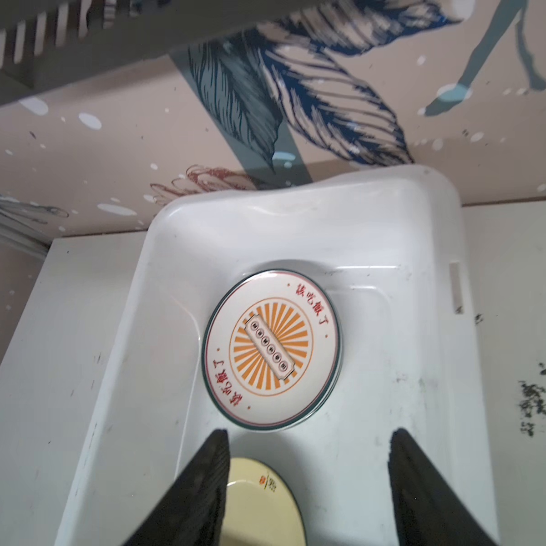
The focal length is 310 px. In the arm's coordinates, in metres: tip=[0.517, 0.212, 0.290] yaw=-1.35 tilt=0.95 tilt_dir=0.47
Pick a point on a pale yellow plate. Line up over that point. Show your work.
Pale yellow plate: at (263, 516)
Spot straight below the gripper: (392, 428)
Error right in the image ≈ -0.142 m
Error up in the image ≈ -0.077 m
Image right, in the arm's axes = (cos(yaw), sin(yaw)) = (cos(-1.35), sin(-1.35)) = (0.219, -0.976)
Image up, in the arm's axes = (-sin(yaw), cos(yaw)) = (0.976, 0.219)
Move = error right × image right + error up × image up = -0.142 × (0.219, -0.976) + (-0.077) × (0.976, 0.219) = (-0.106, 0.122) m
Goal = tip + move = (0.517, 0.212) + (-0.106, 0.122) = (0.411, 0.334) m
Length of the move = √((-0.106)² + 0.122²) = 0.162 m
Lined up to begin with (within 0.02 m)? 0.162 ≥ 0.02, so no
